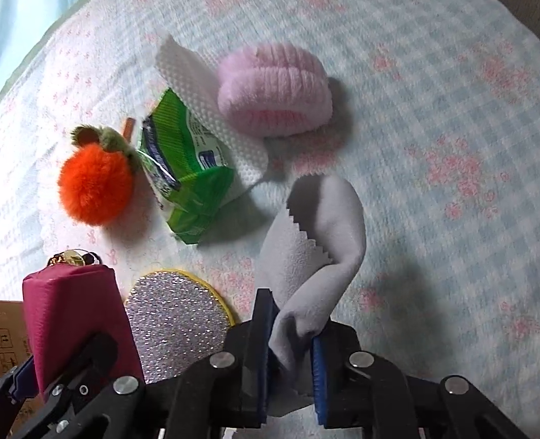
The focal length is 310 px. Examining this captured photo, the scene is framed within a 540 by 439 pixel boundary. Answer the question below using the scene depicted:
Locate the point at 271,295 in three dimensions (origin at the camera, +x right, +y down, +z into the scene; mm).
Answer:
(0, 27, 111)

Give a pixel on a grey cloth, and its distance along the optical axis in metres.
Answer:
(323, 229), 0.107 metres

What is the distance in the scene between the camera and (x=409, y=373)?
16.2 cm

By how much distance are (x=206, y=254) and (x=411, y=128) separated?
0.171 m

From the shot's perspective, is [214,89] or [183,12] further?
[183,12]

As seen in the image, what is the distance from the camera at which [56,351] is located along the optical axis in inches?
4.45

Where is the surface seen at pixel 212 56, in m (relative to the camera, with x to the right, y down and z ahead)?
(-0.056, -0.153, 0.262)

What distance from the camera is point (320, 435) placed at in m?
0.172

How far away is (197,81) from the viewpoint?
0.194 meters

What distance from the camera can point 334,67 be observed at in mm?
217

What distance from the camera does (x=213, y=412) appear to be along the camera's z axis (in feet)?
0.213

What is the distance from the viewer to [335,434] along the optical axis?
0.555ft

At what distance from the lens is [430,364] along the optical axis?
15.8cm

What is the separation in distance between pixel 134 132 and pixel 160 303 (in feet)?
0.548

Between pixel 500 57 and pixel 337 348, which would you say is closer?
pixel 337 348

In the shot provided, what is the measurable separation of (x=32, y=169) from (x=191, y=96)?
0.334 metres

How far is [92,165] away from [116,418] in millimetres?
225

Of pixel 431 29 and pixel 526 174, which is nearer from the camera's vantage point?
pixel 526 174
